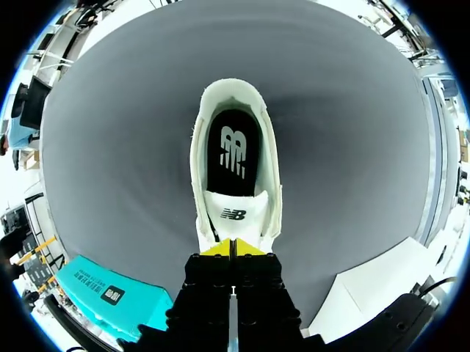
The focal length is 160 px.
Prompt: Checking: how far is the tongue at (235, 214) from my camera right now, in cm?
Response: ~12.7cm.

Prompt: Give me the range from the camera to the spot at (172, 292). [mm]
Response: ~272mm.

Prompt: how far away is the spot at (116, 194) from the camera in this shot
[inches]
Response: ~9.2in.

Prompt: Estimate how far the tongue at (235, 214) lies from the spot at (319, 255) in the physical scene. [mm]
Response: ~231mm.

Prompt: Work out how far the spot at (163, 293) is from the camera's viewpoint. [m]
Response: ~0.258m.

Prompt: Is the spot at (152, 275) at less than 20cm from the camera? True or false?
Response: False.

